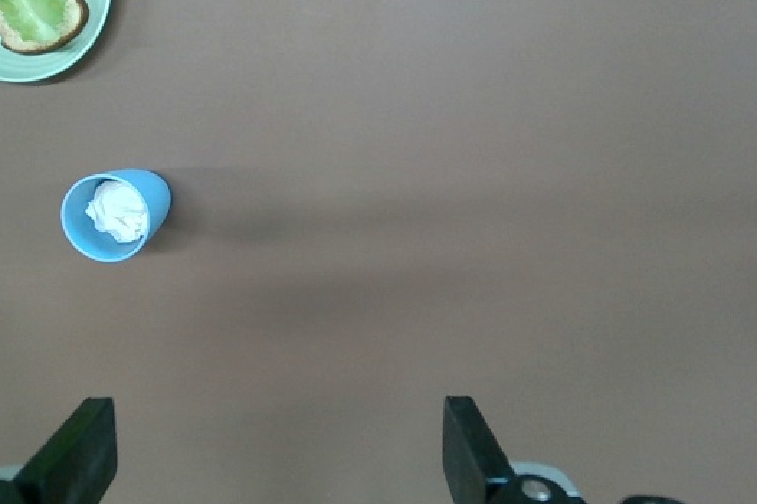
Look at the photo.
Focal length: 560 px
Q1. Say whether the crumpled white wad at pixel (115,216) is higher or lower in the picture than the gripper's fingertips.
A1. higher

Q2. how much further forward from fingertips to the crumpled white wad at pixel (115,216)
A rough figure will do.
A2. about 37 cm

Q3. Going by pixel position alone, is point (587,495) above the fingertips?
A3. no

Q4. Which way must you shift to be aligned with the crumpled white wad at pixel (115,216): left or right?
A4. left

